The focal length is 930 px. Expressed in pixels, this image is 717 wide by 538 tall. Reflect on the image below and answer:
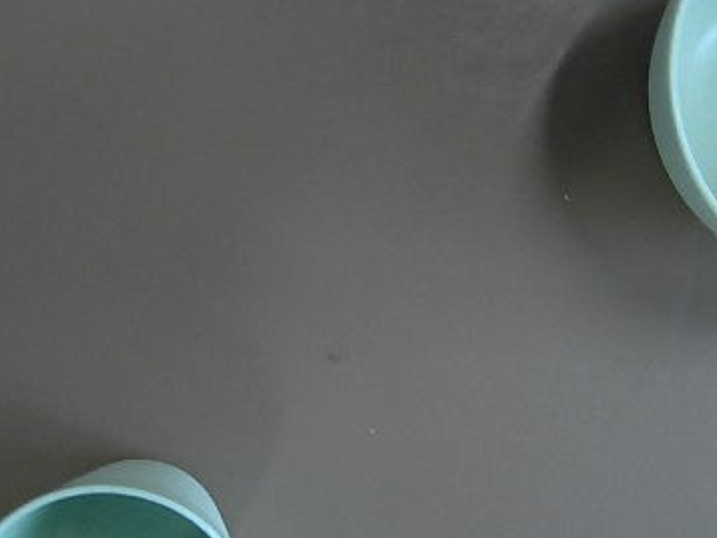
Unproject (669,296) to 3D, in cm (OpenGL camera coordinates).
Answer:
(11.5, -1.0, -34.1)

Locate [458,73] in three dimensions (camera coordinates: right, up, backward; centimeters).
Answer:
(3.6, 7.0, -33.2)

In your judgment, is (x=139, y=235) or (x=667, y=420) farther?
(x=667, y=420)

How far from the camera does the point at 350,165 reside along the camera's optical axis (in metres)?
0.327

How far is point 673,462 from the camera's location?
13.44 inches

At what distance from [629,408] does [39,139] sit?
0.229 m

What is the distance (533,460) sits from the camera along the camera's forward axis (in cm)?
33.5

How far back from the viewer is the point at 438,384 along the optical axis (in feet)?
1.086

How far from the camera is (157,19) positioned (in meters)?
0.319

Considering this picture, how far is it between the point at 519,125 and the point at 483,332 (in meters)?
0.076

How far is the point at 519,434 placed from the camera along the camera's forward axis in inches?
13.17

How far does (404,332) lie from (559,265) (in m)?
0.061

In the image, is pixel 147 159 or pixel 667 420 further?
pixel 667 420

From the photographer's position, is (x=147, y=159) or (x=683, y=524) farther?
(x=683, y=524)

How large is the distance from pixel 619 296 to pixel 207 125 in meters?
0.160

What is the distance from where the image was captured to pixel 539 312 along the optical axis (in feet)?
1.100

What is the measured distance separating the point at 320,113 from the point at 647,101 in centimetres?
12.0

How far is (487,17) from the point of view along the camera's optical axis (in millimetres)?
333

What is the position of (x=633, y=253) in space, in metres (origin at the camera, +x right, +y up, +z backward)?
(0.101, 0.006, -0.339)

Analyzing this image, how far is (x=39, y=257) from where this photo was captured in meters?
0.315

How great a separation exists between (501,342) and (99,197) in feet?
0.490
